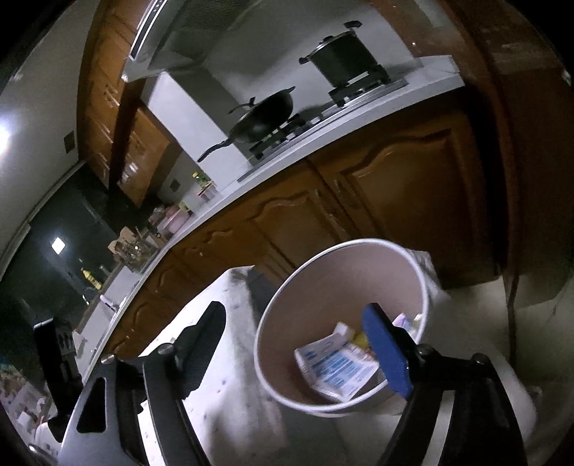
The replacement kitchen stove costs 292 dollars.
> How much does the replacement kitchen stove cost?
The replacement kitchen stove costs 292 dollars.
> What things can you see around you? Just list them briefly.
Wooden cabinets, countertop, stove, wok, black pot, round tub, packets, gripper fingers
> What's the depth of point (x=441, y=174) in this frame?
approx. 45.4 centimeters
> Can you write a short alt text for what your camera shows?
A tilted view of a kitchen with wooden cabinets, a stove with cookware, and a gripper in front of a round tub holding packets.
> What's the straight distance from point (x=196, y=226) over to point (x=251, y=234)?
approx. 36.0 centimeters
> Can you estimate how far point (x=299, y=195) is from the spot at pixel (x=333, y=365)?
approx. 55.0 centimeters
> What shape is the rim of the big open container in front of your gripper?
Its rim is round.
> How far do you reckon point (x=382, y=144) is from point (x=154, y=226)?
approx. 201.0 centimeters
